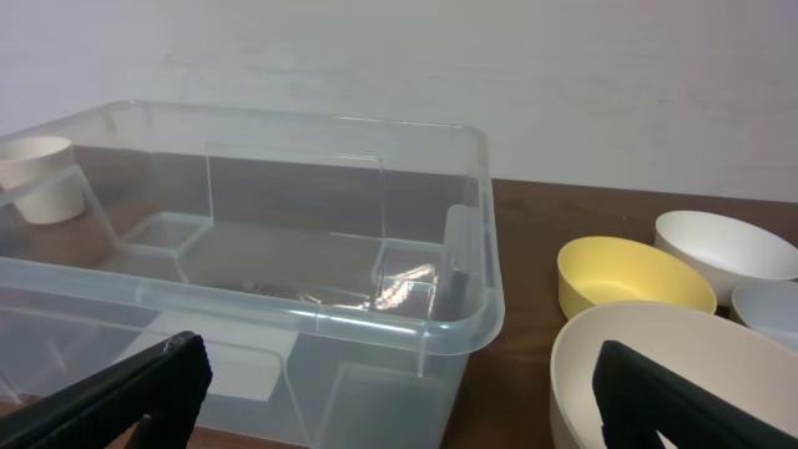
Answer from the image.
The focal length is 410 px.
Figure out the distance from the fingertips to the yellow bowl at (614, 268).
14.4 in
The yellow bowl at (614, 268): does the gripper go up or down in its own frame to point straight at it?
down
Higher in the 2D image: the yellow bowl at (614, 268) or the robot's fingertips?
the yellow bowl at (614, 268)
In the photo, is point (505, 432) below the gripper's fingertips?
yes
